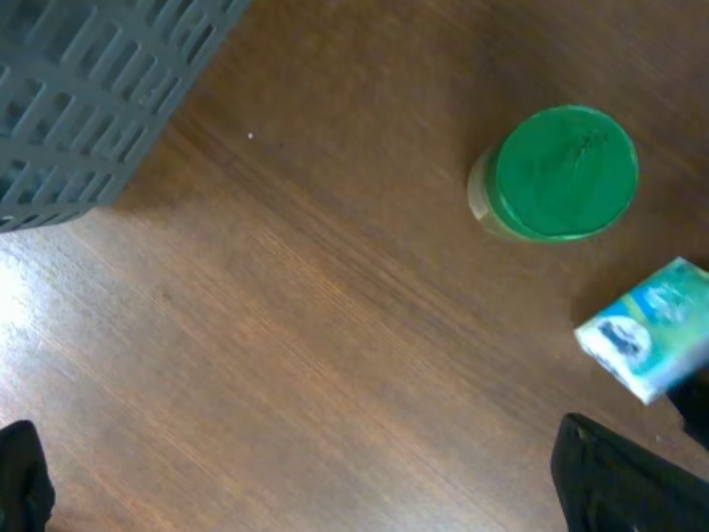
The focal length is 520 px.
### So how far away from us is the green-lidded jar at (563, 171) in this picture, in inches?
10.3 inches

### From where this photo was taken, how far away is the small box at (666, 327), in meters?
0.306 meters

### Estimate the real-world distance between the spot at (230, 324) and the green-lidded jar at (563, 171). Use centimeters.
23.2 centimeters

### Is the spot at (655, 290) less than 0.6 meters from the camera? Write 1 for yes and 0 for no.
1

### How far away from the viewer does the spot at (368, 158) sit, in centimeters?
35.3 centimeters

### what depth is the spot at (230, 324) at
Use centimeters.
36.2 centimeters

